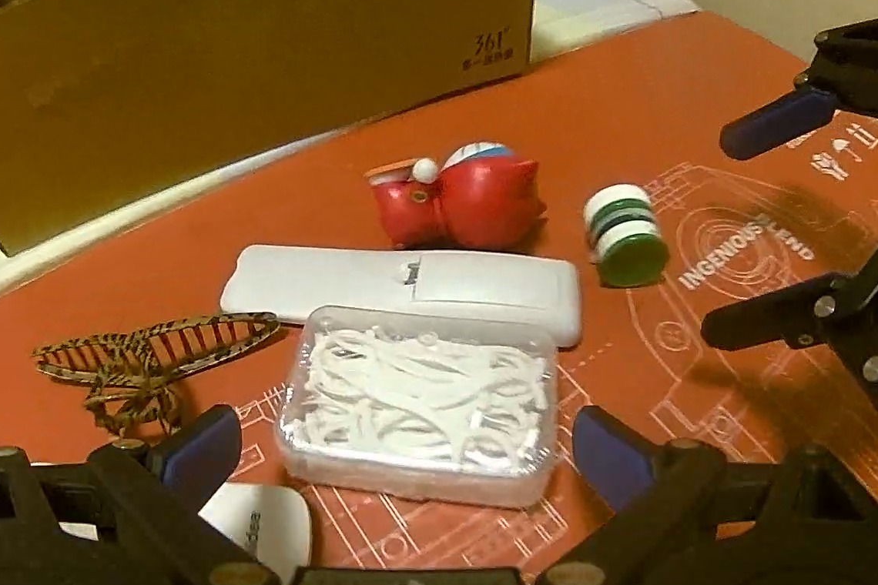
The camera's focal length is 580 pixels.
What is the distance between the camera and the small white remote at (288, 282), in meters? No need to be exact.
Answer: Around 0.23 m.
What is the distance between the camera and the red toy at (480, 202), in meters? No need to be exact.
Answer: Around 0.22 m.
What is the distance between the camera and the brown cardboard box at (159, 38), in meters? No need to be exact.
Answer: Around 0.22 m.
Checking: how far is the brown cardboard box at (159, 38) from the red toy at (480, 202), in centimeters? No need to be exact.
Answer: approx 16 cm
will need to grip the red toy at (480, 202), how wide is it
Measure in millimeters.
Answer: My estimate is 38 mm.
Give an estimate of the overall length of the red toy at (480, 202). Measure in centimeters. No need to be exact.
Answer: About 6 cm, I think.
